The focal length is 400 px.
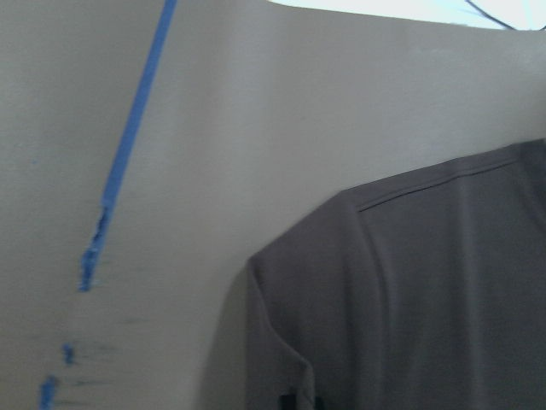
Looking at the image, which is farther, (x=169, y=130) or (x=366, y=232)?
(x=169, y=130)

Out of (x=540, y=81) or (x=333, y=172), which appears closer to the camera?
(x=333, y=172)

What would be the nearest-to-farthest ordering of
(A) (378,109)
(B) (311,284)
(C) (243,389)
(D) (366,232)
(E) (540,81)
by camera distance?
1. (C) (243,389)
2. (B) (311,284)
3. (D) (366,232)
4. (A) (378,109)
5. (E) (540,81)

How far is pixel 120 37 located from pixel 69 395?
263 millimetres

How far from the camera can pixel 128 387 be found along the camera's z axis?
0.705ft

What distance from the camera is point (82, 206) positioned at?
25.8 centimetres

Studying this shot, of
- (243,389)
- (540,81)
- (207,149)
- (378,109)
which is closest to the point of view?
(243,389)

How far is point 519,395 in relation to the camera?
22.0cm

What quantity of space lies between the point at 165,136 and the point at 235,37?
110mm

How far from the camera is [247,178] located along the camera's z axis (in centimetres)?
27.3

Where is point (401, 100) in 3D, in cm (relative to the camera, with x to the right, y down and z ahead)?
(10.0, -8.3, 30.9)

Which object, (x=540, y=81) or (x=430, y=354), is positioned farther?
(x=540, y=81)

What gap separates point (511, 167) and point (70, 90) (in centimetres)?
33.0

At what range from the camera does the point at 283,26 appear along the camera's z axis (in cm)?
33.7

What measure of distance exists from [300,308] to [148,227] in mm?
109

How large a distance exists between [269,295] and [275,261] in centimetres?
2.2

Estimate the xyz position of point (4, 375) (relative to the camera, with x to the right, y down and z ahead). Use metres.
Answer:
(-0.146, 0.091, 0.214)

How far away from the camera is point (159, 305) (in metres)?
0.234

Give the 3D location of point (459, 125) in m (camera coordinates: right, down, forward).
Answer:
(0.142, -0.063, 0.302)

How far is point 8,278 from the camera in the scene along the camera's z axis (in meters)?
0.236

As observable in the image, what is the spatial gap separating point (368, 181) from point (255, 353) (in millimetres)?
138

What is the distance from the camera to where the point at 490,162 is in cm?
28.9

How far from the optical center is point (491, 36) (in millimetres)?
344
